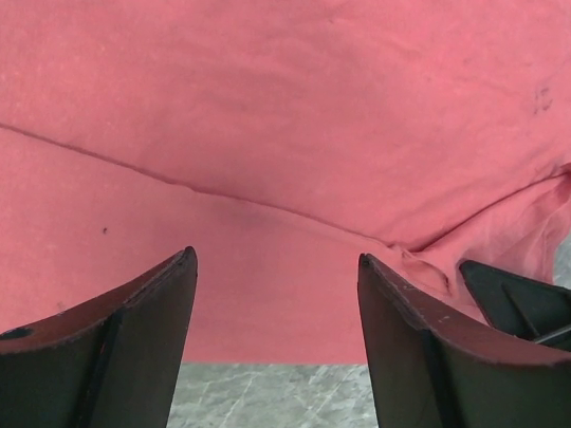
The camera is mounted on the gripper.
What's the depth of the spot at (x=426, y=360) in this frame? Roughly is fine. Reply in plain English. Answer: Along the camera's viewing axis, the spot at (x=426, y=360) is 7 centimeters out.
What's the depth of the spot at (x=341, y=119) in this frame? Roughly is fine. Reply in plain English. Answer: Seen from the camera, the spot at (x=341, y=119) lies at a depth of 29 centimeters.
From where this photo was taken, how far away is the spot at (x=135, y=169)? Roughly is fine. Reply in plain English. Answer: The spot at (x=135, y=169) lies at roughly 25 centimeters from the camera.
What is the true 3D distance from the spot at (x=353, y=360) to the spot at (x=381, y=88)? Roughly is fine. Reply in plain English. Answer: The Euclidean distance from the spot at (x=353, y=360) to the spot at (x=381, y=88) measures 23 centimeters.
